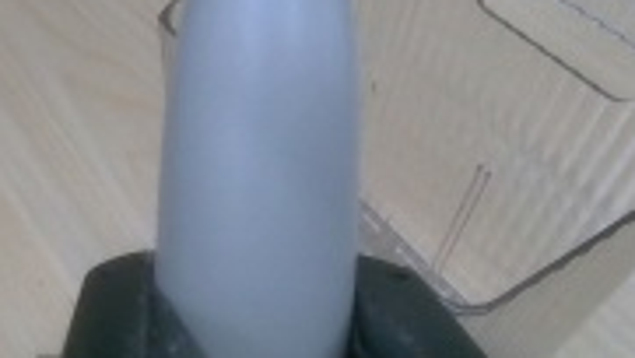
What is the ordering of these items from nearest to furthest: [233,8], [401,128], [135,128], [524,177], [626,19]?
[233,8] → [626,19] → [524,177] → [401,128] → [135,128]

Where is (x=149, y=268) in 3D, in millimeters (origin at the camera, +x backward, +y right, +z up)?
(-94, -21, -11)

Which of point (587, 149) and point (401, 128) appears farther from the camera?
point (401, 128)

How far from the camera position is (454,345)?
81mm

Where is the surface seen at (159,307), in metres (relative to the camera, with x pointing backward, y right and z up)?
(-0.087, -0.019, -0.015)

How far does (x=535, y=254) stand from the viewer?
23.9 cm

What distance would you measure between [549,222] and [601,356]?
0.06m

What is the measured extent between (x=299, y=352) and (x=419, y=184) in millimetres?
188

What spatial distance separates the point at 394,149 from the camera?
27.2cm

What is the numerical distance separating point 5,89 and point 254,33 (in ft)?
0.87

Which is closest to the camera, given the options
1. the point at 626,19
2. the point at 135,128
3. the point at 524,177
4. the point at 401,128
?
the point at 626,19

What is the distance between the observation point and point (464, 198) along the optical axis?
25.4 cm

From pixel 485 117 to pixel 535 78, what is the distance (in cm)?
2.1

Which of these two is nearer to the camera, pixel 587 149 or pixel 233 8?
pixel 233 8

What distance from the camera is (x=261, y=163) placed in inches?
3.26

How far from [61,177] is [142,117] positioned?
0.150 feet

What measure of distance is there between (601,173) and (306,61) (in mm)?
149

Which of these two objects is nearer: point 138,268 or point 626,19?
point 138,268

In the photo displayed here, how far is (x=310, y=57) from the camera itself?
84 mm

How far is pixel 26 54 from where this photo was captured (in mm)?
332

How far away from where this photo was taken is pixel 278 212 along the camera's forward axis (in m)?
0.08

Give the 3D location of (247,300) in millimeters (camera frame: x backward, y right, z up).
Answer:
(-83, -8, -13)

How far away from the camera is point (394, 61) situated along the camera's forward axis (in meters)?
0.25
